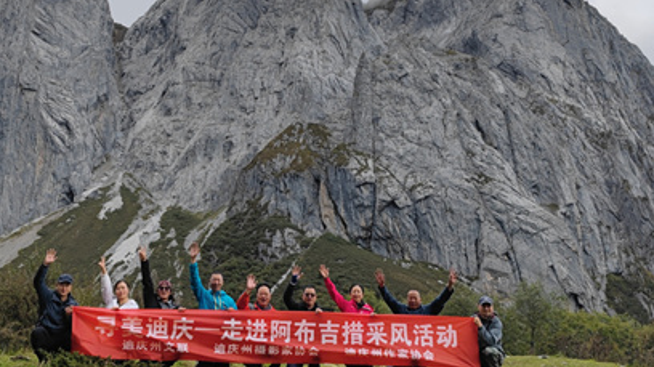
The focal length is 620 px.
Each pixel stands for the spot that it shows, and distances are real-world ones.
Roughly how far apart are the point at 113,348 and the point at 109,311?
789 millimetres

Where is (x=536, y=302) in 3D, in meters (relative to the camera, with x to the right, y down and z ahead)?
(20.92, 11.97, 65.19)

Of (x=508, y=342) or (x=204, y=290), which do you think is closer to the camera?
(x=204, y=290)

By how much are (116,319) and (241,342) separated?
2.90 m

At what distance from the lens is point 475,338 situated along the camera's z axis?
15.2 m

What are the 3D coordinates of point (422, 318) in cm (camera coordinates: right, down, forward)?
(222, 320, 1509)

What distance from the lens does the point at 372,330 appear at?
48.7 feet

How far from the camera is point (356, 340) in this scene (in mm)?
14804

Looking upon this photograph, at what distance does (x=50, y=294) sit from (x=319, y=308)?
6.17 metres

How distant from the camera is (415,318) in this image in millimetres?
15023

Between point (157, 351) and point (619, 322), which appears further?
point (619, 322)

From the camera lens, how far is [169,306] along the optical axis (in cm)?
1454

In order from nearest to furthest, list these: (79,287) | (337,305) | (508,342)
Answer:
(337,305) → (79,287) → (508,342)

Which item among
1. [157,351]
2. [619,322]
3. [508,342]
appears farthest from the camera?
[619,322]

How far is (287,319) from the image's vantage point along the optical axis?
14.6 metres

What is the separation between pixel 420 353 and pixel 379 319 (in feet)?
4.09

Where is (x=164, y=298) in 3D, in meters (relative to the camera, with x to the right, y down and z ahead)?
(-3.92, 2.78, 14.63)

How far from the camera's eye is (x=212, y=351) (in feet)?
46.2

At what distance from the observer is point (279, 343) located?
47.7 feet

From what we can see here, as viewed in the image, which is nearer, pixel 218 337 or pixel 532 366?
pixel 218 337

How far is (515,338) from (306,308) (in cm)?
3963

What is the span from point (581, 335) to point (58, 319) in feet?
202

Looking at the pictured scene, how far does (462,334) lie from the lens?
15.1 m
